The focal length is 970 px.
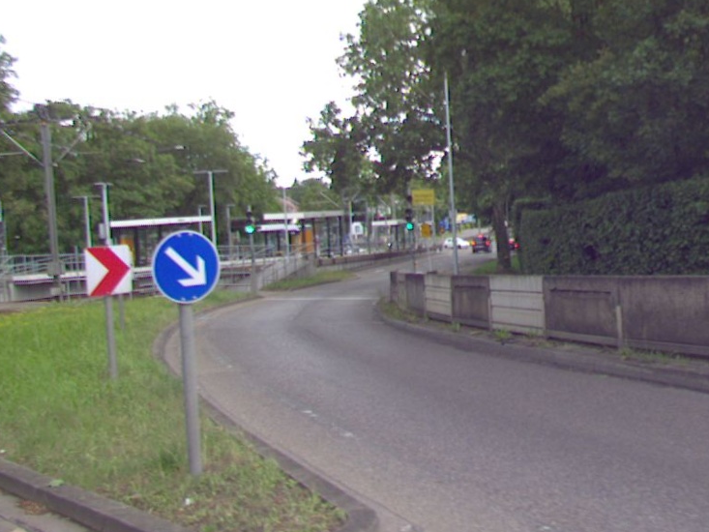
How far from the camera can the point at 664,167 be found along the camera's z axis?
13.3m

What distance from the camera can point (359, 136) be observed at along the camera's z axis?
40.7m

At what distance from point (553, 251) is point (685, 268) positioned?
6037 millimetres

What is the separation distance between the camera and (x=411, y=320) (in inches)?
766

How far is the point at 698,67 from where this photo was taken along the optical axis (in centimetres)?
1324

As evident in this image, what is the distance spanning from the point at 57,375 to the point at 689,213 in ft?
26.4

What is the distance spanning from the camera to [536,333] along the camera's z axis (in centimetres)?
1388

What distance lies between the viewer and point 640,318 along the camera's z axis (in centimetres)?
1113

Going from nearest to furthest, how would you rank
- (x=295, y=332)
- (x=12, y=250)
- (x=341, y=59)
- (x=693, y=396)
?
(x=693, y=396) < (x=295, y=332) < (x=341, y=59) < (x=12, y=250)

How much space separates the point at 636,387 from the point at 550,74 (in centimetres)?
634

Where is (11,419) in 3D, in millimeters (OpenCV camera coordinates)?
(-3024, 1348, 9607)

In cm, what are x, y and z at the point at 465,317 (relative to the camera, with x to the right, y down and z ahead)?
(199, 88, 1697)

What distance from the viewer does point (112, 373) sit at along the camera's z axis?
12652mm

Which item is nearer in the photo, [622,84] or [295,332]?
[622,84]

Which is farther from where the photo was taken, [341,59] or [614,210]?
[341,59]

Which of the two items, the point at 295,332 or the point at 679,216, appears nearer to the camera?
the point at 679,216

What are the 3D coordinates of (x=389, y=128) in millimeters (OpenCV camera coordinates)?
(1537, -5549, 40353)

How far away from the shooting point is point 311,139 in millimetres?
40739

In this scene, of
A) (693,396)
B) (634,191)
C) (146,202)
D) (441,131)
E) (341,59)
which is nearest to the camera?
(693,396)

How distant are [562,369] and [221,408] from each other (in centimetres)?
422

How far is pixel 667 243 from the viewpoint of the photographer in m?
13.0

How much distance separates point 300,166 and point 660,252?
2873 centimetres

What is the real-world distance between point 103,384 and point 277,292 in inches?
1175
